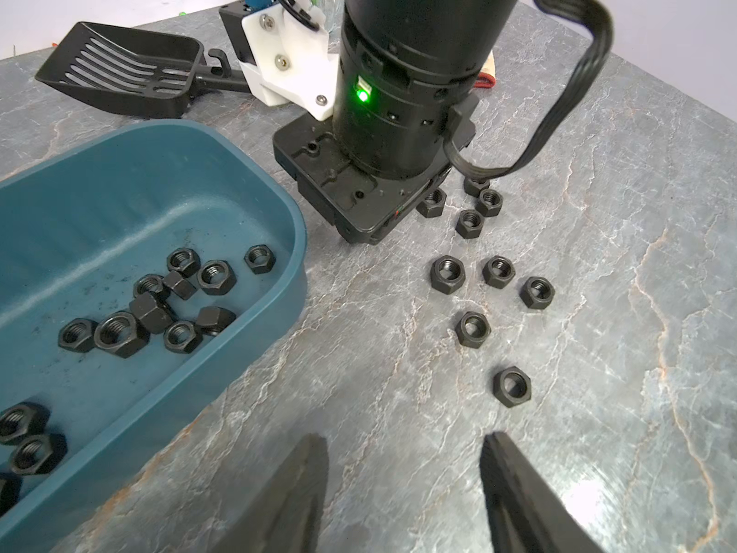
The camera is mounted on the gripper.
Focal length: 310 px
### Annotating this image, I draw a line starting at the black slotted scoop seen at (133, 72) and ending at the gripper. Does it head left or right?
Right.

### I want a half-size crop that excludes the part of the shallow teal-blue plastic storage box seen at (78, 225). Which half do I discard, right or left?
Left.

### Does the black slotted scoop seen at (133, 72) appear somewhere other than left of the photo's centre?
No.

